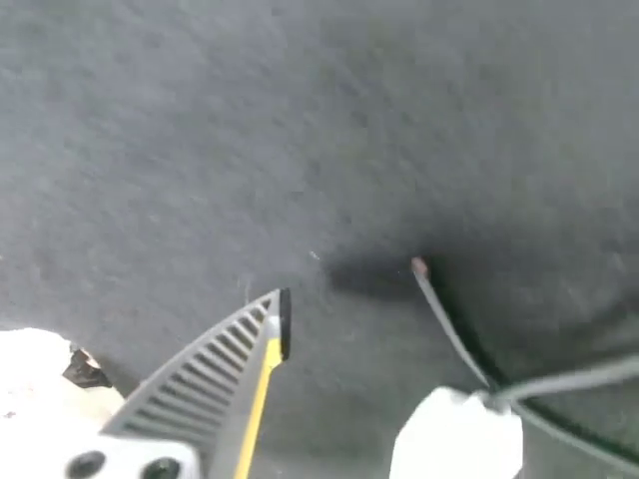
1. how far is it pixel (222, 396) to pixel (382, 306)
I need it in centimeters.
5.8 centimeters
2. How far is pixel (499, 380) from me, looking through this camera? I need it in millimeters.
137 millimeters
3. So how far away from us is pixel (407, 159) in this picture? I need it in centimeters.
10.0 centimeters
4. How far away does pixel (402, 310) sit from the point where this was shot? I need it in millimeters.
131 millimeters
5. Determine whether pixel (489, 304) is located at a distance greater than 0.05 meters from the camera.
Yes
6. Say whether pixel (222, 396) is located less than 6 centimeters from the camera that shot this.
No
